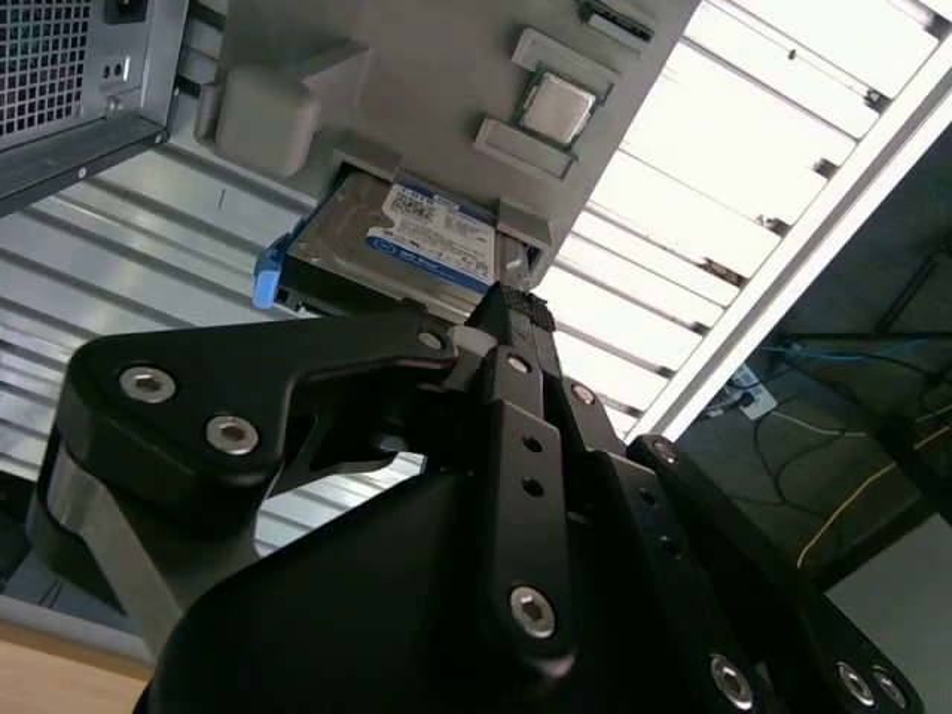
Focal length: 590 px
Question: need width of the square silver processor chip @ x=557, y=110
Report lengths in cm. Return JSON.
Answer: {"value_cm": 3.4}

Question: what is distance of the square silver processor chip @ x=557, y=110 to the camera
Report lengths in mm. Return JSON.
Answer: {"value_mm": 312}

